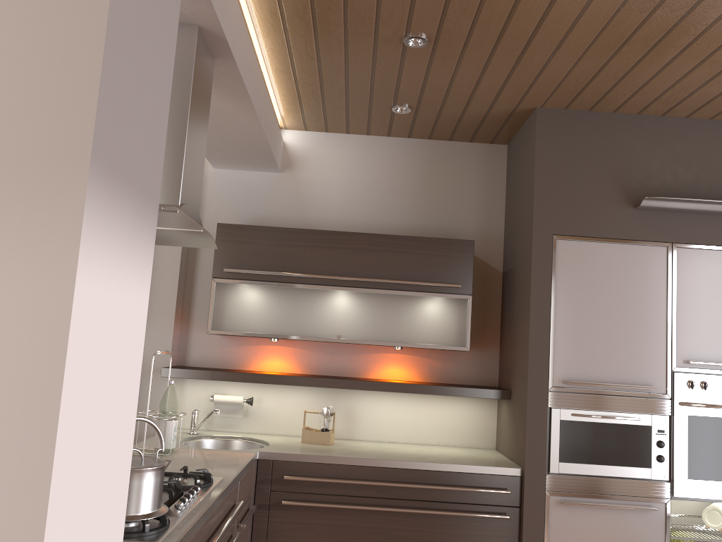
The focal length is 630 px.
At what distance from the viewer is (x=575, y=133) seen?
3169mm

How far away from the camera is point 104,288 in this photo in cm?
122

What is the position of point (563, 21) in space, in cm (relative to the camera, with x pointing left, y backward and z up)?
(-77, -236, 94)

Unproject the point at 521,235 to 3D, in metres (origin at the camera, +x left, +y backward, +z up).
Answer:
(-0.85, -3.32, 0.19)

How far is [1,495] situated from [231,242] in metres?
2.38

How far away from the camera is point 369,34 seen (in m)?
2.56

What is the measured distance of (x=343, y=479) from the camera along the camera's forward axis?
2960 millimetres

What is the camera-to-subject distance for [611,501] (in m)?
2.96

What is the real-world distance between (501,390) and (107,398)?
2.42 m

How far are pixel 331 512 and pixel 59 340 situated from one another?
2.18 metres

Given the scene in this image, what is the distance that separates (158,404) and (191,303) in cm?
59

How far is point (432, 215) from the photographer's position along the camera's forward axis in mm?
3719

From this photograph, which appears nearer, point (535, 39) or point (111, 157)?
point (111, 157)

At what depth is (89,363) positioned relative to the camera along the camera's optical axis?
3.85 feet

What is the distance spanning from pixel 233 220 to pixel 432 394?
5.01ft

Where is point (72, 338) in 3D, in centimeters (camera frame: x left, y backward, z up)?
(51, -110, -12)

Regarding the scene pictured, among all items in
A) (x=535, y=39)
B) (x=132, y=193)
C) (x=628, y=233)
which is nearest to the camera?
(x=132, y=193)

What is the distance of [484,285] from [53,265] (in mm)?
2870

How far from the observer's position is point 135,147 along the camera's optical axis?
1.34 metres

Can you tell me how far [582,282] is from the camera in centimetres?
309

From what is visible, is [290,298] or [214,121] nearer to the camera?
[214,121]

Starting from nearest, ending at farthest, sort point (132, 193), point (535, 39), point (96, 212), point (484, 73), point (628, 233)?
point (96, 212) → point (132, 193) → point (535, 39) → point (484, 73) → point (628, 233)
